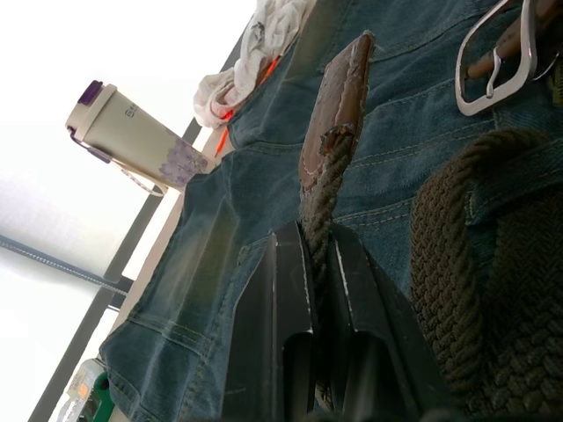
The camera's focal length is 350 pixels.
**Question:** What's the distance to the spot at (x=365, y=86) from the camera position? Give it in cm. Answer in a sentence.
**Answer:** In camera coordinates, the spot at (x=365, y=86) has a depth of 8.9cm.

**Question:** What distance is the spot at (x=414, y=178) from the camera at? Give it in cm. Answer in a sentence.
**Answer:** Relative to the camera, the spot at (x=414, y=178) sits at a depth of 17.0cm.

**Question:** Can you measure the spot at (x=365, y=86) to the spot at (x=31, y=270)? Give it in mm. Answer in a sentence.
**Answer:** The real-world distance between the spot at (x=365, y=86) and the spot at (x=31, y=270) is approximately 720mm.

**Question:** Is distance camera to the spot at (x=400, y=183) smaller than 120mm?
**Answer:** No

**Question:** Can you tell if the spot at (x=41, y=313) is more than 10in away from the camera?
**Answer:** Yes

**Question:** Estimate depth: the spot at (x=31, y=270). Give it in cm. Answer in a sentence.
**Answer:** The spot at (x=31, y=270) sits 61.4cm from the camera.

